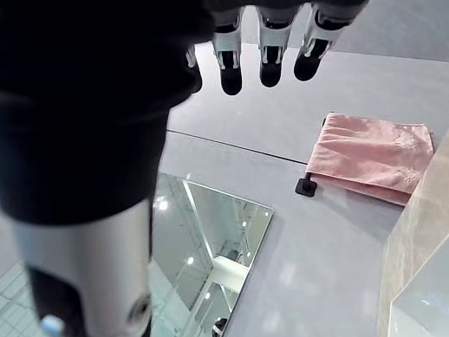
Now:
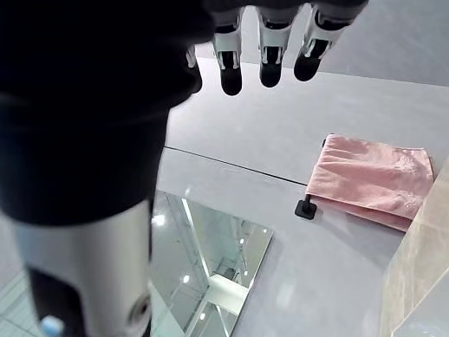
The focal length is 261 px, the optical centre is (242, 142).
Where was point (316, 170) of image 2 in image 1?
[316, 148]
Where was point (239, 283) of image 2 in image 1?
[242, 264]
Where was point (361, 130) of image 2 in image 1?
[361, 108]
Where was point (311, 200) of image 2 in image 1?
[311, 178]
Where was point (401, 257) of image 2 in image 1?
[401, 230]
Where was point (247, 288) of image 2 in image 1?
[248, 267]
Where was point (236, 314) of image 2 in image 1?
[239, 289]
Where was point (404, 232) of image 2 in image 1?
[403, 206]
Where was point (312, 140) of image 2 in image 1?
[312, 120]
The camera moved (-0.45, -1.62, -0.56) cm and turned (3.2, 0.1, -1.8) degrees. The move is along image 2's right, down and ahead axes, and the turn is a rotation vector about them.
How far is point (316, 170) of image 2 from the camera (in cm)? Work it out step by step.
Same point in image 1: (316, 148)
Lens distortion: small
Corrected for the turn = (316, 148) rotated by (-3.2, -0.1, 1.8) degrees = (315, 165)
Parallax in y = 165 - 170 = -5 px, too small to triangulate
Estimated depth ≈ 91.2 cm
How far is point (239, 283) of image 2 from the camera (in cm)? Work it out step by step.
Same point in image 1: (242, 264)
Lens distortion: small
Corrected for the turn = (242, 264) rotated by (-3.2, -0.1, 1.8) degrees = (237, 282)
Parallax in x = 237 - 239 = -2 px, too small to triangulate
Estimated depth ≈ 73.0 cm
